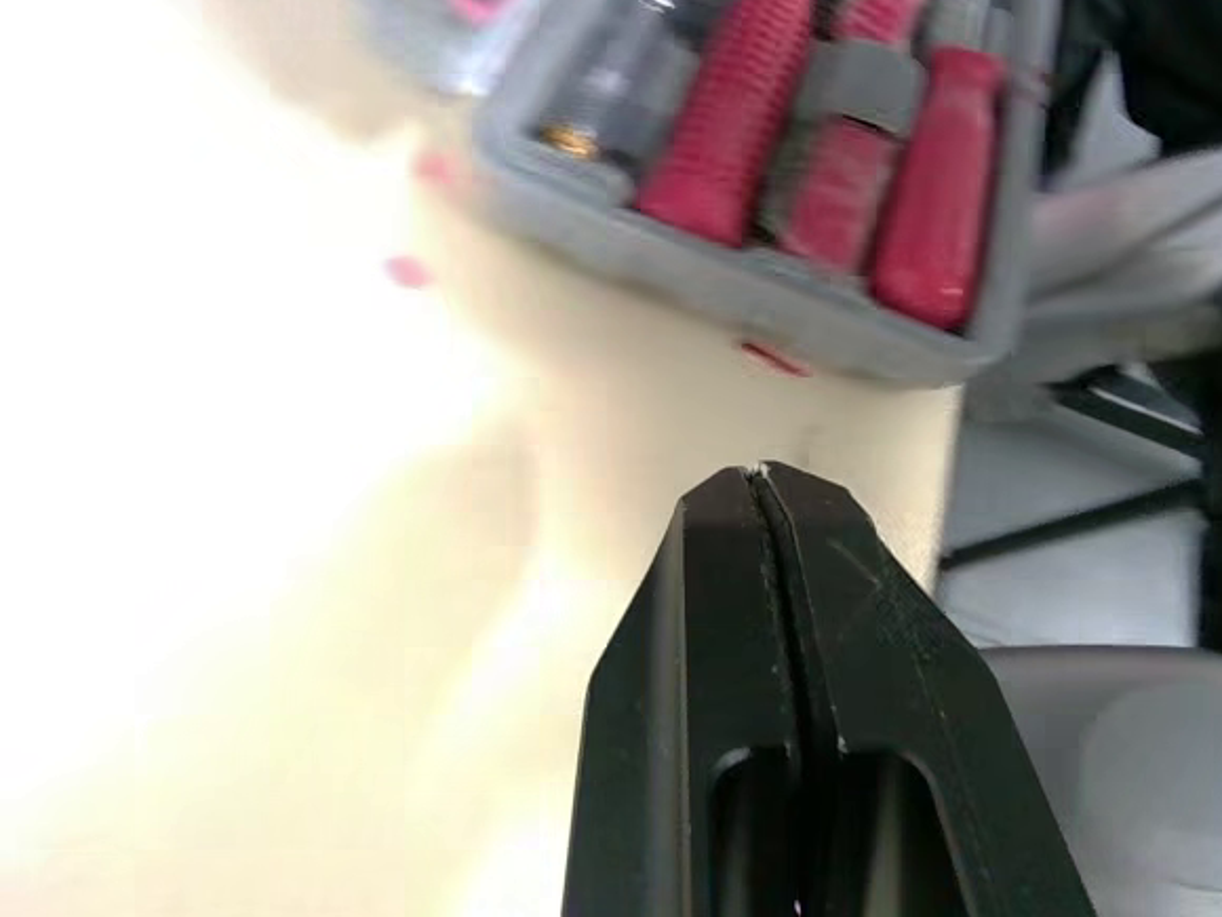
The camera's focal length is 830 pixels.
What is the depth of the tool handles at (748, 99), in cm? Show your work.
Physical span ≈ 2.2 cm
Edges: (693, 79), (784, 113)
Span in the image = √((784 - 693)² + (113 - 79)²) = 97 px
Depth = focal length · physical span / span in the image = 830 · 2.2 / 97 = 18.8 cm
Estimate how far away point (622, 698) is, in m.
0.064
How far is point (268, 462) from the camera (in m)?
0.136
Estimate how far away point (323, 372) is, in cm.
14.6
